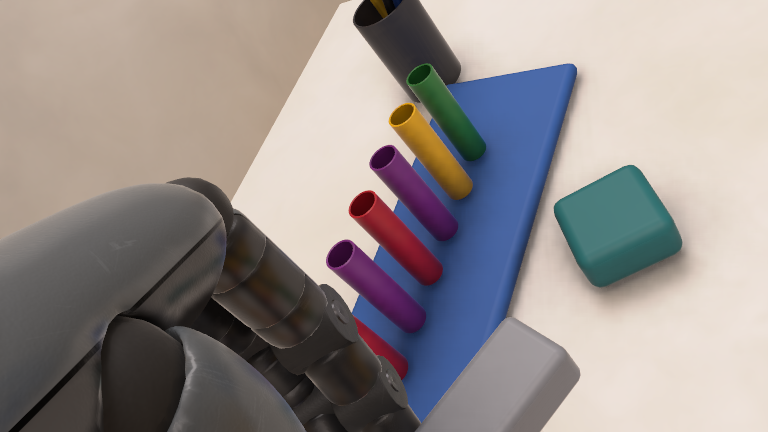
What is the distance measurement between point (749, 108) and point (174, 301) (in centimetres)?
42.6

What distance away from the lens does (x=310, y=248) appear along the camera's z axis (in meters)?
0.590

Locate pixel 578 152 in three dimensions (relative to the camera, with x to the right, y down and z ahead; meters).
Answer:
(0.145, -0.047, 0.477)

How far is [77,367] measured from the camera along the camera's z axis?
0.237ft

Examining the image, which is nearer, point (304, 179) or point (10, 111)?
point (304, 179)

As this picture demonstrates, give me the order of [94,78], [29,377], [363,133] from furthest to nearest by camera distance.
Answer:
[94,78] → [363,133] → [29,377]

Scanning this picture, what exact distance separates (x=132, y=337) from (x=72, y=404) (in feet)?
0.049

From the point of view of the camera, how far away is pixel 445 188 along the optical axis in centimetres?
48.8

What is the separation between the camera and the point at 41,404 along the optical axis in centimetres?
6.5

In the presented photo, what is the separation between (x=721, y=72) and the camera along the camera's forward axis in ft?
1.464

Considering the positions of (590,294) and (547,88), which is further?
(547,88)

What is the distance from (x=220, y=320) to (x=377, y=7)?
480 mm

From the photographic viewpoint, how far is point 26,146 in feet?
4.192

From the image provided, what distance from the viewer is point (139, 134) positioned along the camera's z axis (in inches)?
57.65

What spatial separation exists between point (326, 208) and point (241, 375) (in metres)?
0.525

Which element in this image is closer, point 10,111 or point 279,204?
point 279,204

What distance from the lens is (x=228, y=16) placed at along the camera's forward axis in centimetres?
166.0

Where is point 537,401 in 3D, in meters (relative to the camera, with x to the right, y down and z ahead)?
(0.038, 0.046, 0.159)

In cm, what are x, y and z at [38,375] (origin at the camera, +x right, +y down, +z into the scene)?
(-3.6, 1.7, 6.7)

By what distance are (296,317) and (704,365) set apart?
0.277 m

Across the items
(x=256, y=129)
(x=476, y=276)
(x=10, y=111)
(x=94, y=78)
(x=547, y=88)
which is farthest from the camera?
(x=256, y=129)

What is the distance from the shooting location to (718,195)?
0.394 m

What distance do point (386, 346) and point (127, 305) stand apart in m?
0.337
